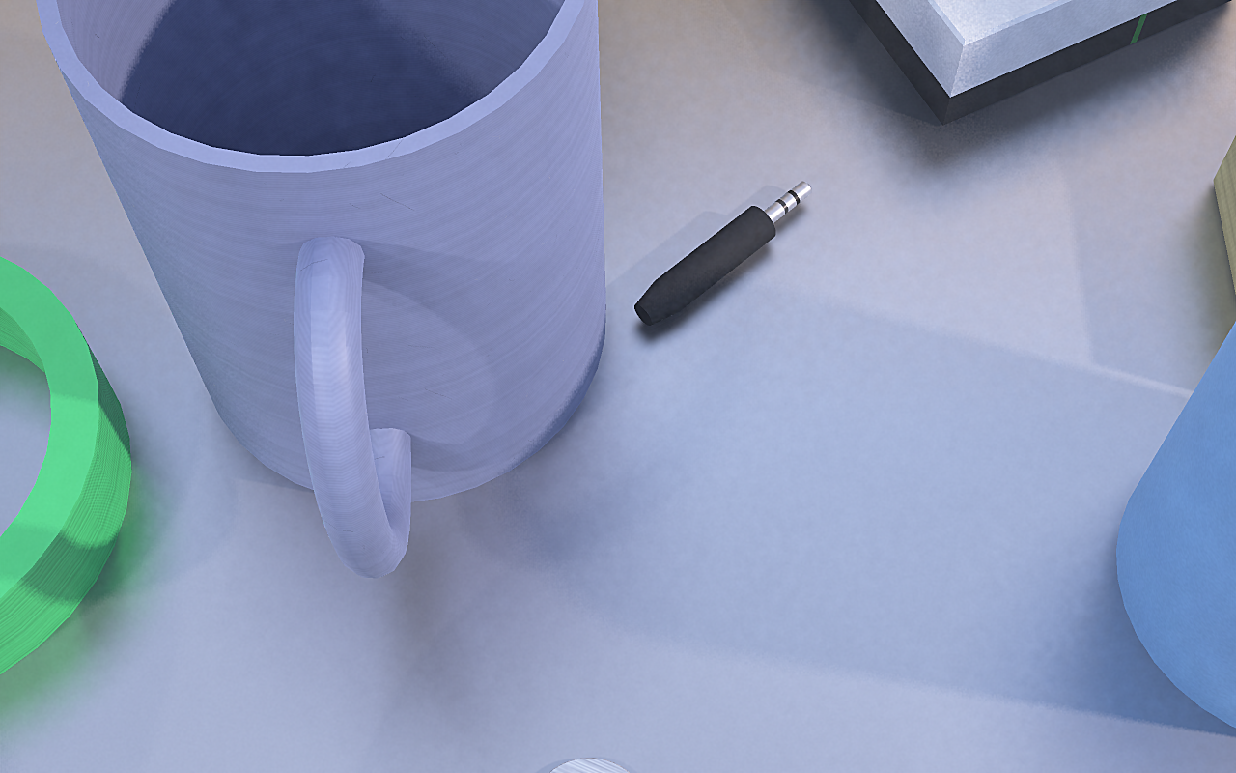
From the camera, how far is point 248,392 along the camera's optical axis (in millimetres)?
314

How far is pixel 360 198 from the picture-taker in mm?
251

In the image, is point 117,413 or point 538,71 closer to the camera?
point 538,71

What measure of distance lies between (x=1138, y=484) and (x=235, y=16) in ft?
0.65

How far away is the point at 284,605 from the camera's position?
13.07 inches

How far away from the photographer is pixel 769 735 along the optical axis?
318 millimetres

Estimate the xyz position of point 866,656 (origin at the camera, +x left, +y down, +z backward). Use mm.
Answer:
(-48, 52, -326)

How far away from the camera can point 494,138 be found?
254mm

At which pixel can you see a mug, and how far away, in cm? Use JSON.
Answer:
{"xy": [395, 219], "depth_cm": 25.8}

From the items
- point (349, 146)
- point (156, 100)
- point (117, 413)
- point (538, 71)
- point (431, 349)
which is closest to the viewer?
point (538, 71)

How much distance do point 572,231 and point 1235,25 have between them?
194 millimetres

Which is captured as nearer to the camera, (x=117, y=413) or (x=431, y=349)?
(x=431, y=349)

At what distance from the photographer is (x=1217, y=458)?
0.909 ft

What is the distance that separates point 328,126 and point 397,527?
107mm

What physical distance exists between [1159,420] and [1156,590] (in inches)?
1.94

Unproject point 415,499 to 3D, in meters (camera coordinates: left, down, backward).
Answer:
(0.041, 0.023, -0.342)

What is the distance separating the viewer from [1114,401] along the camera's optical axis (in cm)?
35.2

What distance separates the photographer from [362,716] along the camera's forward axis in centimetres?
32.1
